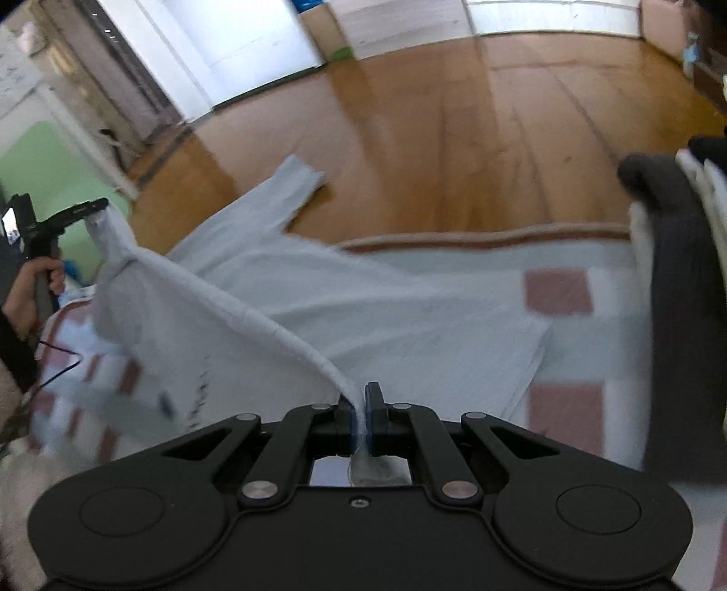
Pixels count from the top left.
From where the picture was taken, the checked blanket at pixel (559, 290) is about 0.286 meters away.
Weighing the point at (602, 424) against the wooden floor at pixel (477, 136) for camera distance, the nearer is the point at (602, 424).
The estimated distance from the checked blanket at pixel (559, 290) to the point at (588, 297) is 0.031 meters.
A straight line from the point at (584, 105) to the wooden floor at pixel (477, 136) would be 0.251 meters long.
Looking through the camera, the point at (246, 138) is about 0.909 meters away.
